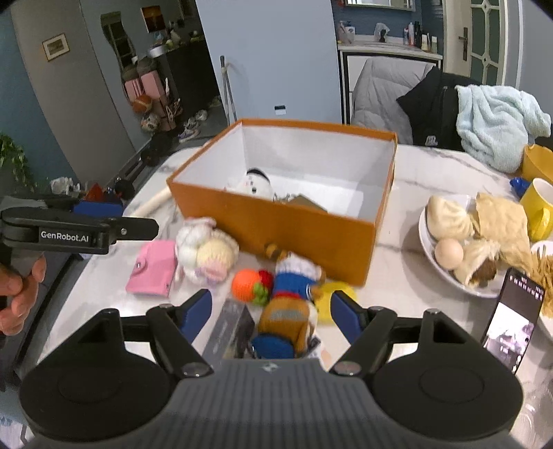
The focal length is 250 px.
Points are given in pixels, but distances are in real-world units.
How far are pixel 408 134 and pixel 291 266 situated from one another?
0.76 m

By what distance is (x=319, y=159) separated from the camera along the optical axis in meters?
0.45

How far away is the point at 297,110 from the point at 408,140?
121.0cm

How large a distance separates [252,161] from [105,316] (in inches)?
19.19

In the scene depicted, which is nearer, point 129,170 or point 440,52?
point 440,52

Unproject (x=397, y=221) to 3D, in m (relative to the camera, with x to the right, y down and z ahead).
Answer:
(0.200, -0.018, 0.378)

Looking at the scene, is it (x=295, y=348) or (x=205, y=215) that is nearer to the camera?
(x=295, y=348)

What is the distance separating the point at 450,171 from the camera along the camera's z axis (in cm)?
44.1

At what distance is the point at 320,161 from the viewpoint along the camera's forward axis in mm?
456

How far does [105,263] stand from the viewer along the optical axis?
1.395 feet

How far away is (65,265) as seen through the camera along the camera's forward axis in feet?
4.96

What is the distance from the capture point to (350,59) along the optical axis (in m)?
1.43

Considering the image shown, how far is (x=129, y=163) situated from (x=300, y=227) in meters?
2.57

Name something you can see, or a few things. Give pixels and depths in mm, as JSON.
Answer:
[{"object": "pink wallet", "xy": [154, 269], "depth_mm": 366}, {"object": "dark small box", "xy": [230, 330], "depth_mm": 246}]

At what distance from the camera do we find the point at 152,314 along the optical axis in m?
0.09

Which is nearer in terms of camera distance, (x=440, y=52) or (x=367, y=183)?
(x=367, y=183)

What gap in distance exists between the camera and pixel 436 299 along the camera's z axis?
278 millimetres

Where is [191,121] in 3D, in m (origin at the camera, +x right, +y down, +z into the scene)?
(-0.929, -1.302, 2.720)
